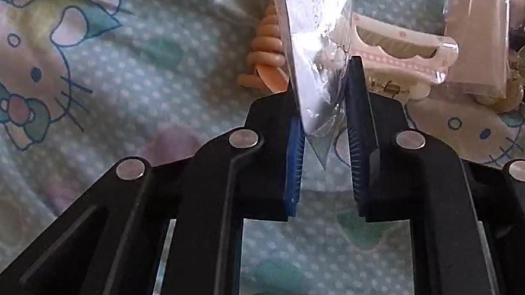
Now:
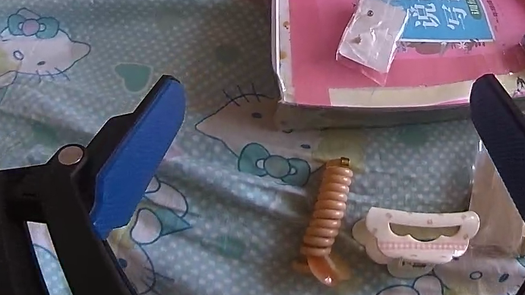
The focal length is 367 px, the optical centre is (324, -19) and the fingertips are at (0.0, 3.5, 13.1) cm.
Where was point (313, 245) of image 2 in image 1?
[264, 48]
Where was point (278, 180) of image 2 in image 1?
out of view
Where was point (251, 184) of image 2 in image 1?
out of view
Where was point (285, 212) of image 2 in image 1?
[233, 9]
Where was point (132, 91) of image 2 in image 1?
out of view
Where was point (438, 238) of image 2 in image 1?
[413, 58]
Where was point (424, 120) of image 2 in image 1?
out of view
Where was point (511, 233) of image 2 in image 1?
[493, 71]
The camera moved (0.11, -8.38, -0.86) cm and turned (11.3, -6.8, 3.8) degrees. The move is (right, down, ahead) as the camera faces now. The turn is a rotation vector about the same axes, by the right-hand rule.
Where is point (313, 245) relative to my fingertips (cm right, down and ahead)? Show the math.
Match in image 1: (264, 48)
Lens distortion: too large to triangulate
Estimated depth ≈ 16.6 cm
Right of the camera ≈ -0.6 cm
Down from the camera ≈ 14.7 cm
From the fingertips = (right, down, depth) − fingertips = (-0.6, 14.7, 16.6) − (0.0, 3.5, 13.1) = (-0.6, 11.2, 3.5) cm
Between the fingers? no
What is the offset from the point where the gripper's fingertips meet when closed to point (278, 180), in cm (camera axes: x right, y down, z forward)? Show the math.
Match in image 1: out of view, so can't triangulate
Estimated depth ≈ 19.6 cm
Right of the camera ≈ -2.8 cm
Down from the camera ≈ 12.0 cm
From the fingertips = (right, down, depth) − fingertips = (-2.8, 12.0, 19.6) − (0.0, 3.5, 13.1) = (-2.8, 8.5, 6.5) cm
Between the fingers? no
